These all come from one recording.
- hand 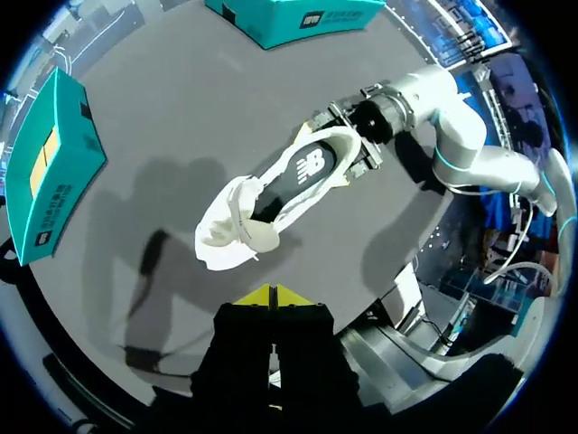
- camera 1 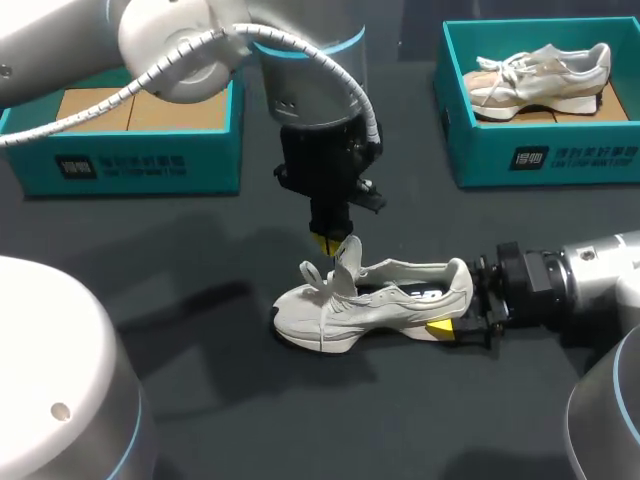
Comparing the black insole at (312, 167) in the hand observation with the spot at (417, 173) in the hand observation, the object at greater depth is the spot at (417, 173) in the hand observation.
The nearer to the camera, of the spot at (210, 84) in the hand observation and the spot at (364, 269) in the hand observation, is the spot at (210, 84) in the hand observation.
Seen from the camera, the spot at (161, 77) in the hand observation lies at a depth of 0.254 m.
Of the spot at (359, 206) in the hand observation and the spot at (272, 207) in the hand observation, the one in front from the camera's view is the spot at (272, 207) in the hand observation.
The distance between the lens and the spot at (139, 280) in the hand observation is 0.284 m.
